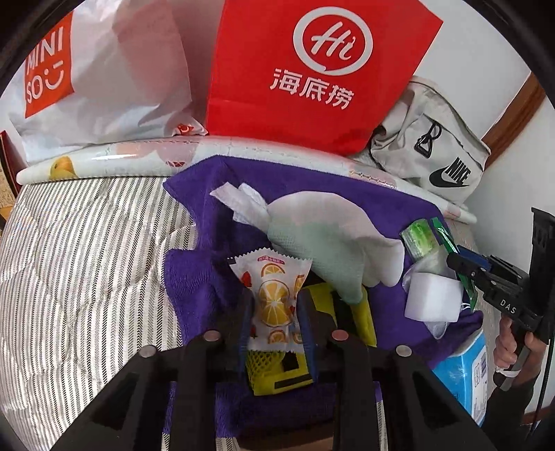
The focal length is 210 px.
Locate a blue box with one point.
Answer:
[464, 378]

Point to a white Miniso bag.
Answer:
(87, 69)

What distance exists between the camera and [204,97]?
20.2 centimetres

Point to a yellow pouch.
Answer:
(277,371)

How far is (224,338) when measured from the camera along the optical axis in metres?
0.07

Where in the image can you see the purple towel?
(312, 187)

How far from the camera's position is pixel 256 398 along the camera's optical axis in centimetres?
11.1

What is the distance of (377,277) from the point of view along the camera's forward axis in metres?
0.14

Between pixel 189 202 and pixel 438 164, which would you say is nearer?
pixel 189 202

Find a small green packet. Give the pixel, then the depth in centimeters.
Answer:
(418, 239), 22.2 centimeters

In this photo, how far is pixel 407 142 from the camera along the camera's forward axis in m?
0.25

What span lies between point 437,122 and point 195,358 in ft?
1.29

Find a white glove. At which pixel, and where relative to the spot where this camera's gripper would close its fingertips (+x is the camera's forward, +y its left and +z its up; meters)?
(333, 239), offset (-0.003, -0.036, 0.035)

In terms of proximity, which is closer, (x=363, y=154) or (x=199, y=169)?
(x=199, y=169)

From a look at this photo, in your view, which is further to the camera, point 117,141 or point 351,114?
point 351,114

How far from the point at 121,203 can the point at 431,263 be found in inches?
13.62

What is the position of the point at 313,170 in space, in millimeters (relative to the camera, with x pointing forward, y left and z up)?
(201, -39, 70)

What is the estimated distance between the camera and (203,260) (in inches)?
4.73

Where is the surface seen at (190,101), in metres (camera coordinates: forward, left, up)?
(0.200, 0.100, 0.165)

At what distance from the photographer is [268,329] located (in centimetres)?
11.4

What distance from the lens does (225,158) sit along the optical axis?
0.17 metres

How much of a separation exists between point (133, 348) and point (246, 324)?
10.6 centimetres

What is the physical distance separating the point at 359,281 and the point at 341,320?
1.60 inches
